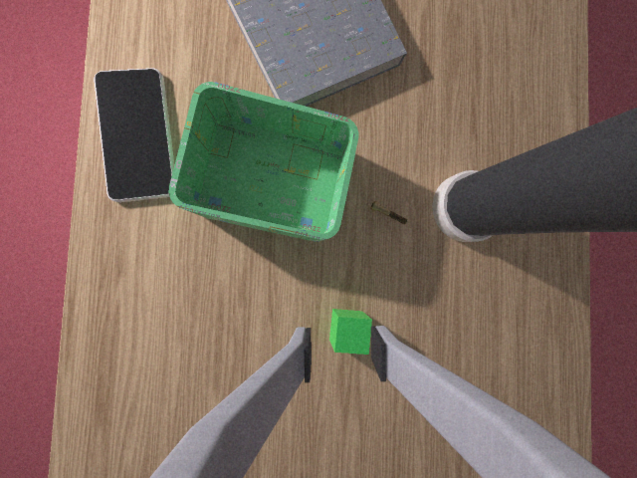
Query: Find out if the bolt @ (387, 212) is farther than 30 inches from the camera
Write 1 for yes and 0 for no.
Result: 0
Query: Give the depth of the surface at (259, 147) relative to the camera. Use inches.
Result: Around 12.0 inches
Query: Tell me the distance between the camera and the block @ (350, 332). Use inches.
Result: Around 10.8 inches
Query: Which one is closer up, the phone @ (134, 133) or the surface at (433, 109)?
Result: The phone @ (134, 133)
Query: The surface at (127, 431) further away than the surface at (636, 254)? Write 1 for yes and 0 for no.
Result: 0
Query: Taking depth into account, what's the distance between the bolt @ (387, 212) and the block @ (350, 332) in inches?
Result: Around 5.8 inches
